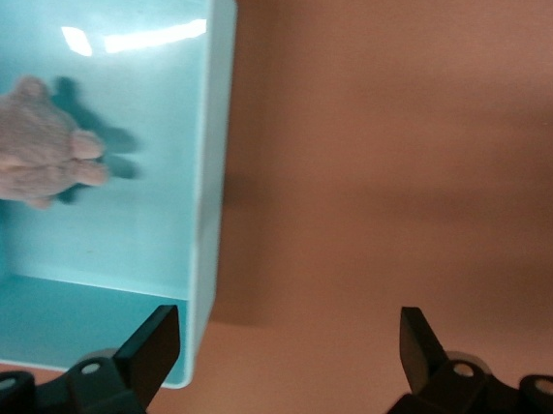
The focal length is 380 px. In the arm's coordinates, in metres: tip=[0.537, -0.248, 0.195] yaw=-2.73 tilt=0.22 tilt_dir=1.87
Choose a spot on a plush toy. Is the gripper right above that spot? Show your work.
Plush toy: pixel (46, 152)
Going straight down, the gripper lands at: (306, 189)
Error right in the picture ≈ -0.201 m
Error up in the picture ≈ 0.050 m
Picture right, in the arm's axes = (cos(yaw), sin(yaw)) = (cos(-2.73), sin(-2.73)) = (-0.916, -0.400)
Picture up, in the arm's axes = (-sin(yaw), cos(yaw)) = (0.400, -0.916)
Move = error right × picture right + error up × picture up = -0.201 × (-0.916, -0.400) + 0.050 × (0.400, -0.916) = (0.204, 0.035) m
Target = tip + move = (0.537, -0.248) + (0.204, 0.035) = (0.741, -0.213) m
Length of the move = √(0.204² + 0.035²) = 0.207 m
Lined up (within 0.02 m)? 0.207 ≥ 0.02, so no
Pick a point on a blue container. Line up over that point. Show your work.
Blue container: pixel (126, 31)
Going straight down, the gripper lands at: (306, 189)
Error right in the picture ≈ -0.148 m
Error up in the picture ≈ 0.142 m
Picture right, in the arm's axes = (cos(yaw), sin(yaw)) = (cos(-2.73), sin(-2.73)) = (-0.916, -0.400)
Picture up, in the arm's axes = (-sin(yaw), cos(yaw)) = (0.400, -0.916)
Move = error right × picture right + error up × picture up = -0.148 × (-0.916, -0.400) + 0.142 × (0.400, -0.916) = (0.192, -0.071) m
Target = tip + move = (0.537, -0.248) + (0.192, -0.071) = (0.729, -0.319) m
Length of the move = √(0.192² + (-0.071)²) = 0.205 m
Lined up already (within 0.02 m)? 0.205 ≥ 0.02, so no
